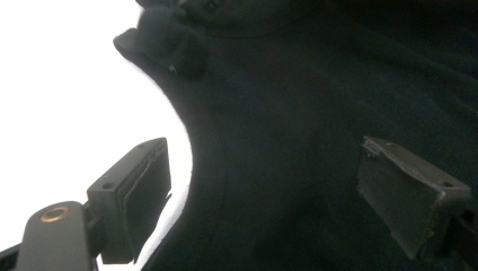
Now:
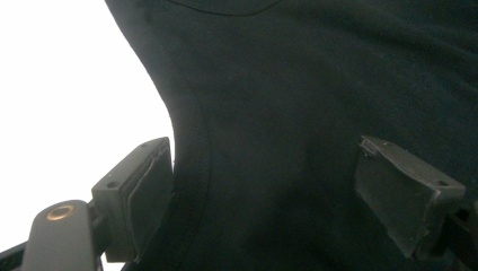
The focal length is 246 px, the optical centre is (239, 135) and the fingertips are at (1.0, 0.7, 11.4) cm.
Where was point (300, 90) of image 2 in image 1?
[305, 106]
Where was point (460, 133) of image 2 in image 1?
[457, 152]
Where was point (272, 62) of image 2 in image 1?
[278, 79]
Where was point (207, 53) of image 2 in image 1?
[219, 70]
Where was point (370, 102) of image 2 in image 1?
[371, 118]
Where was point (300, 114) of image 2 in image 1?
[305, 129]
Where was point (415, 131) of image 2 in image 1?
[414, 148]
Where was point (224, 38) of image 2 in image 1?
[235, 59]
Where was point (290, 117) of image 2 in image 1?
[295, 132]
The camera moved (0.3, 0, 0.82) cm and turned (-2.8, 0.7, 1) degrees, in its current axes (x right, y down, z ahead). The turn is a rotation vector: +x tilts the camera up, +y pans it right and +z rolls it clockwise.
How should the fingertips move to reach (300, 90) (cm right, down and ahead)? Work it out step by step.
In image 1: (305, 106)
Lens distortion: small
Corrected for the turn = (305, 106) rotated by (2.8, -0.7, -1) degrees = (302, 93)
Parallax in y = 93 - 90 = 3 px, too small to triangulate
Depth ~ 14.0 cm
Right of the camera = (x - centre x) * depth / focal length = (300 - 239) * 14.0 / 246 = 3.5 cm
Down from the camera = (y - centre y) * depth / focal length = (90 - 135) * 14.0 / 246 = -2.6 cm
Offset = (right, down, depth) - fingertips = (3.5, -2.6, 14.0) - (1.0, 0.7, 11.4) = (2.5, -3.3, 2.6) cm
Between the fingers? no
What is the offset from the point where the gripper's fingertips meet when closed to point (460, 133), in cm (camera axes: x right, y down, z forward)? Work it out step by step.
In image 1: (457, 152)
Lens distortion: small
Corrected for the turn = (457, 152) rotated by (2.8, -0.7, -1) degrees = (451, 136)
Parallax in x = 451 - 460 = -9 px, too small to triangulate
Depth ~ 13.4 cm
Right of the camera ~ 12.2 cm
Down from the camera ~ -0.1 cm
Offset = (right, down, depth) - fingertips = (12.2, -0.1, 13.4) - (1.0, 0.7, 11.4) = (11.2, -0.8, 2.0) cm
Between the fingers? no
